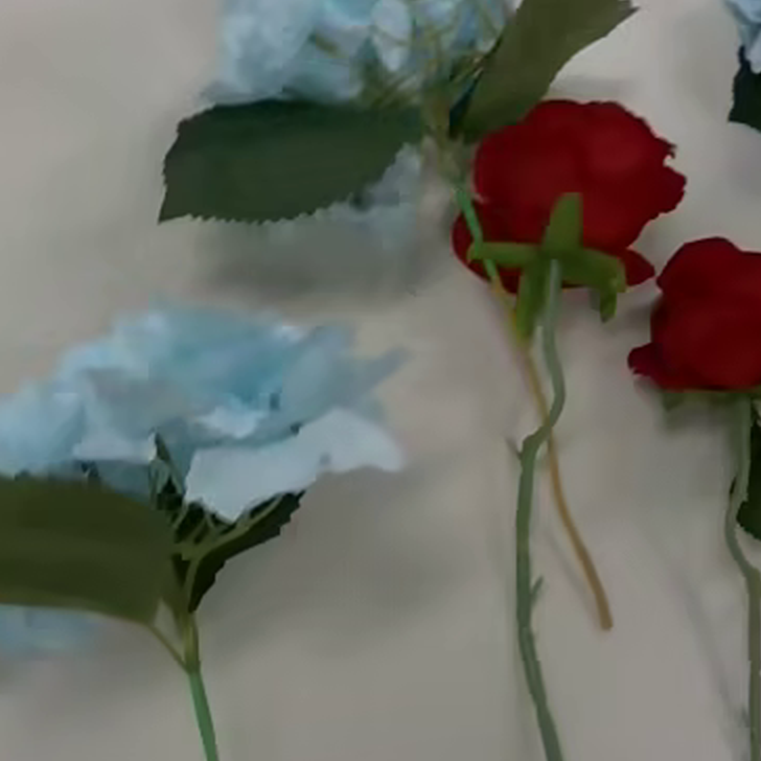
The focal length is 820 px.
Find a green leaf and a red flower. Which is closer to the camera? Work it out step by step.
Green leaf: pixel (266, 157), depth ≈ 30.2 cm
Red flower: pixel (711, 312), depth ≈ 33.9 cm
Compare the depths: 30.2 < 33.9
Closer to the camera: green leaf
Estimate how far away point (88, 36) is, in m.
0.358
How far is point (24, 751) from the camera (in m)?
0.289
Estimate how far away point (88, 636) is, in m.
0.300
